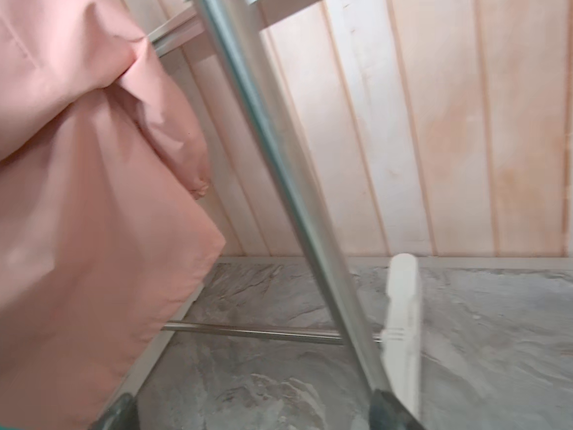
foreground pick, pixel <345, 149> vs pixel <251, 403>:
pixel <251, 403>
farther from viewpoint pixel <108, 214> vs pixel <398, 130>:
pixel <398, 130>
depth of pixel <185, 278>:
15.7 in
pixel <407, 85> observed depth:
15.1 in
pixel <203, 244> camera distance:
15.7 in
